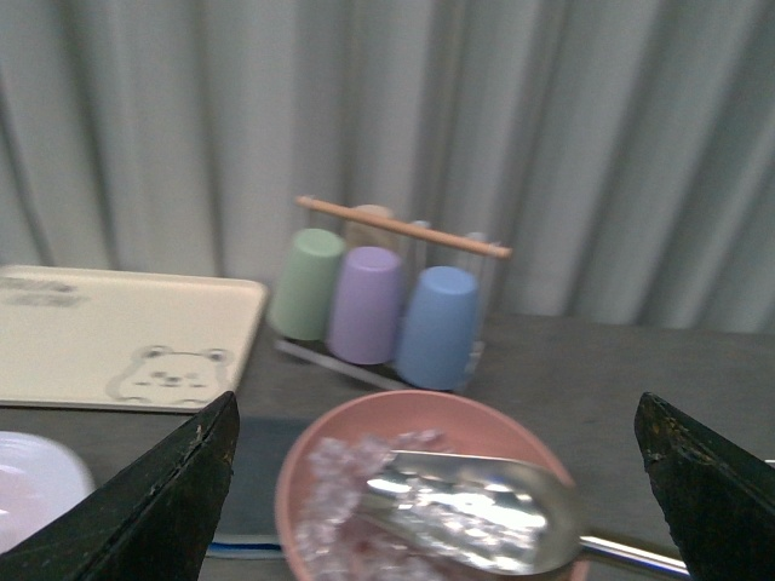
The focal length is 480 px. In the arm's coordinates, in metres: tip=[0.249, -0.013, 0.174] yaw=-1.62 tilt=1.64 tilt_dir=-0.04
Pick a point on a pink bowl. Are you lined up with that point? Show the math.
Pink bowl: at (365, 424)
Where the gripper would land if lowered vertically: below the image
Error right in the image ≈ -0.006 m
Error up in the image ≈ 0.226 m
Image right, in the arm's axes = (cos(yaw), sin(yaw)) = (cos(-1.62), sin(-1.62)) = (-0.049, -0.999)
Image up, in the arm's axes = (-sin(yaw), cos(yaw)) = (0.999, -0.049)
Move = error right * image right + error up * image up = -0.006 * (-0.049, -0.999) + 0.226 * (0.999, -0.049) = (0.226, -0.005) m
Goal = tip + move = (0.249, -0.013) + (0.226, -0.005) = (0.475, -0.018) m
Distance to move = sqrt(0.226^2 + (-0.005)^2) = 0.226 m
Lined up (within 0.02 m)? 0.226 >= 0.02, so no
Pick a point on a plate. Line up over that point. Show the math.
Plate: at (36, 478)
Where the gripper would land if lowered vertically: below the image
Error right in the image ≈ -0.264 m
Error up in the image ≈ 0.200 m
Image right, in the arm's axes = (cos(yaw), sin(yaw)) = (cos(-1.62), sin(-1.62)) = (-0.049, -0.999)
Image up, in the arm's axes = (-sin(yaw), cos(yaw)) = (0.999, -0.049)
Move = error right * image right + error up * image up = -0.264 * (-0.049, -0.999) + 0.200 * (0.999, -0.049) = (0.213, 0.254) m
Goal = tip + move = (0.249, -0.013) + (0.213, 0.254) = (0.462, 0.241) m
Distance to move = sqrt(0.213^2 + 0.254^2) = 0.331 m
Lined up to begin with (within 0.02 m)? 0.331 >= 0.02, so no
